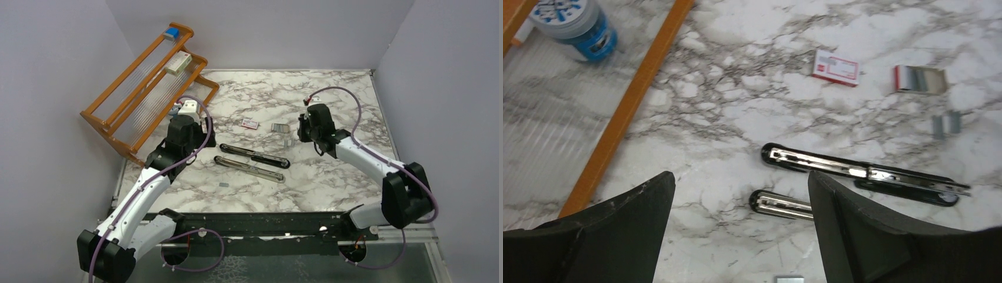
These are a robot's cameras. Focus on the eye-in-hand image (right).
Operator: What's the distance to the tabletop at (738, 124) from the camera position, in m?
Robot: About 0.339 m.
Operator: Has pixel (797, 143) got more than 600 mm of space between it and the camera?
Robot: Nope.
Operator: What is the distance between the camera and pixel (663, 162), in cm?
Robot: About 31.8 cm.
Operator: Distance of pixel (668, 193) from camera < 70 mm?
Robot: Nope.
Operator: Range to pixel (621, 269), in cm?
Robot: About 8.7 cm.
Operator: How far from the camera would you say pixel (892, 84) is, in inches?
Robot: About 15.0 in.
